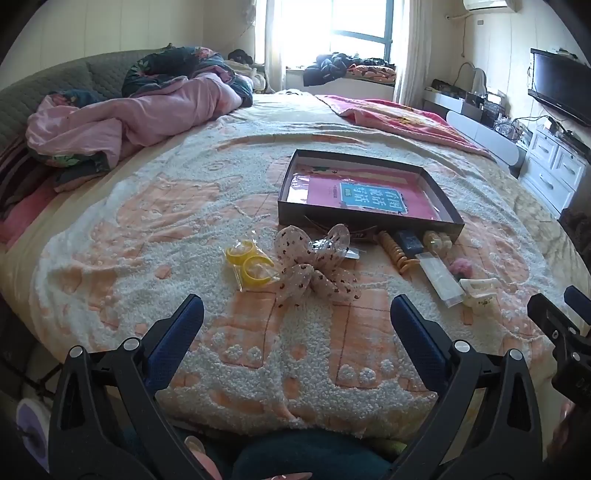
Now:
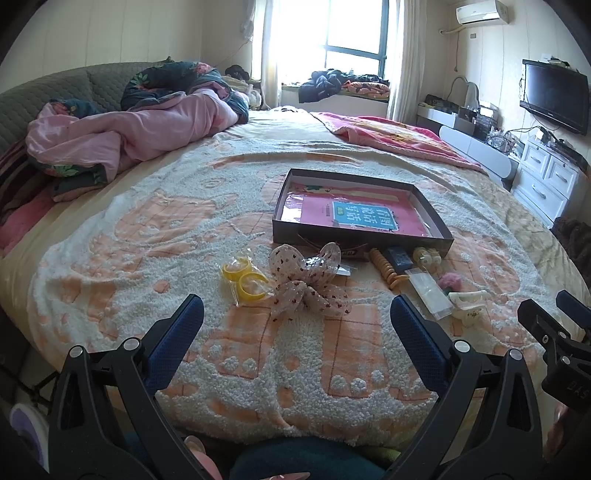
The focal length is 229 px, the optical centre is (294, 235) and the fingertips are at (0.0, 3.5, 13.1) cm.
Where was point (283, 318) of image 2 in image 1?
[289, 304]
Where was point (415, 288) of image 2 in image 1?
[426, 273]
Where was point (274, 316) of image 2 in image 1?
[280, 301]
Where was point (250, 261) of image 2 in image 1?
[255, 244]
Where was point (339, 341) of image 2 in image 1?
[347, 328]
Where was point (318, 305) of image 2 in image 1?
[326, 290]
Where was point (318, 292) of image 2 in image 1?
[326, 276]
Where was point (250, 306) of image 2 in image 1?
[255, 291]
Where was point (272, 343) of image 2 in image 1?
[277, 331]
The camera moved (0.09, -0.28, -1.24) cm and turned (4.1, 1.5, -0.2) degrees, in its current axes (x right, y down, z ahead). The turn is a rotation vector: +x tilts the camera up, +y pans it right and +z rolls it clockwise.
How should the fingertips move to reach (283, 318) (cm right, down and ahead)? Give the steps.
Same point in image 1: (289, 304)
Lens distortion: small
Corrected for the turn = (289, 304) rotated by (-4.1, -1.5, 0.2) degrees = (283, 322)
Parallax in y = 322 - 318 = 4 px, too small to triangulate
Depth ≈ 21.7 cm
Right of the camera ≈ -1.2 cm
Down from the camera ≈ 8.3 cm
From the fingertips = (right, down, depth) - fingertips = (-1.2, 8.3, 21.7) - (0.0, 3.5, 13.1) = (-1.2, 4.8, 8.6) cm
If I closed now, would that point be between the fingertips? no
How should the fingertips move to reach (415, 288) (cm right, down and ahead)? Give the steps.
Same point in image 1: (426, 273)
Lens distortion: too large to triangulate
Depth ≈ 26.0 cm
Right of the camera ≈ 15.6 cm
Down from the camera ≈ 6.8 cm
From the fingertips = (right, down, depth) - fingertips = (15.6, 6.8, 26.0) - (0.0, 3.5, 13.1) = (15.6, 3.3, 12.9) cm
If I closed now, would that point be between the fingertips? no
